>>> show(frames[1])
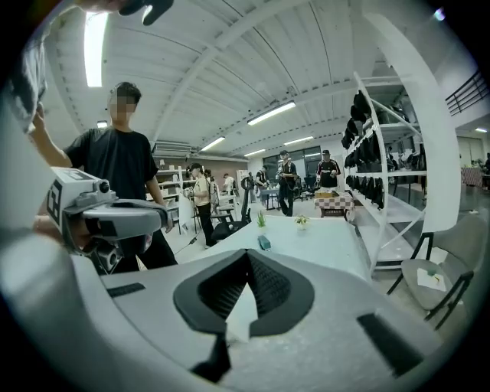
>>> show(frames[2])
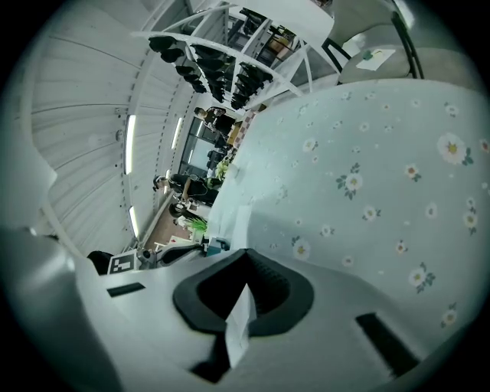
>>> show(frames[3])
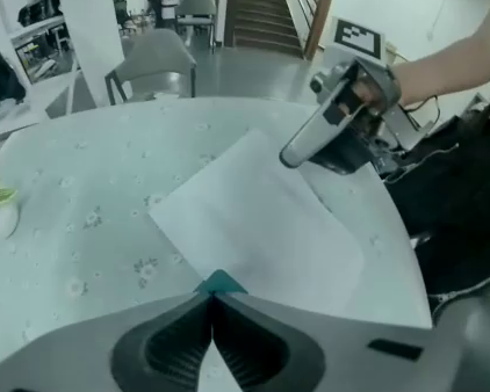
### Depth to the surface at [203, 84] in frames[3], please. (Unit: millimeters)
about 1669 millimeters

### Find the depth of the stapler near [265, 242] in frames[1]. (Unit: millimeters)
about 445 millimeters

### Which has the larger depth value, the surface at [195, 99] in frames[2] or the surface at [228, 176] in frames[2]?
the surface at [195, 99] in frames[2]

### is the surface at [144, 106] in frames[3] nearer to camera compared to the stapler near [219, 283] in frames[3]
no

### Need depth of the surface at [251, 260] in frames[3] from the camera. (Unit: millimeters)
about 174 millimeters

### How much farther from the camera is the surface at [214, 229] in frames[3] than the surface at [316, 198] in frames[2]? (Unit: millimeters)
74 millimeters

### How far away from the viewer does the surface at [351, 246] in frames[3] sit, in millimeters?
about 215 millimeters

